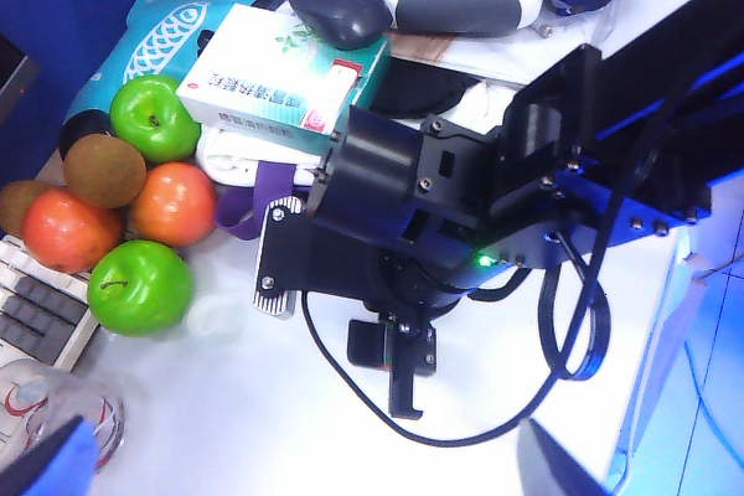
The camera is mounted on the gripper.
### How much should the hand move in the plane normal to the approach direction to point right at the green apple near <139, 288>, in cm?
left: 16.9 centimeters / down: 20.3 centimeters

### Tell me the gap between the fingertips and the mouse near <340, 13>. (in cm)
about 39.0 centimeters

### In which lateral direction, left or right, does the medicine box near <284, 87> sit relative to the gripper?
left

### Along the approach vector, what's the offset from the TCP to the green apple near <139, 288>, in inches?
about 11.7 inches

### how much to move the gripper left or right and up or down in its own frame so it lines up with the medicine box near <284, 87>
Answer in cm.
left: 5.3 centimeters / down: 5.9 centimeters

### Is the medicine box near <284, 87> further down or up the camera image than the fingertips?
up

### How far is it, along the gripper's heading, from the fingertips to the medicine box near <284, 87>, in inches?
about 14.5 inches

